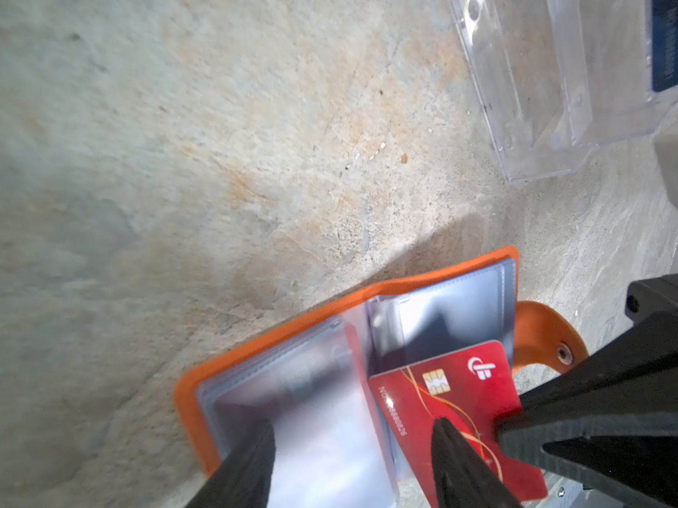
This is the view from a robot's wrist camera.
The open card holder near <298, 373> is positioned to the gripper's left.
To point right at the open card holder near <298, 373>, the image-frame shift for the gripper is up.
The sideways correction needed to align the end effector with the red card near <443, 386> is 38 mm right.
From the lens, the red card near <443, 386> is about 114 mm away.
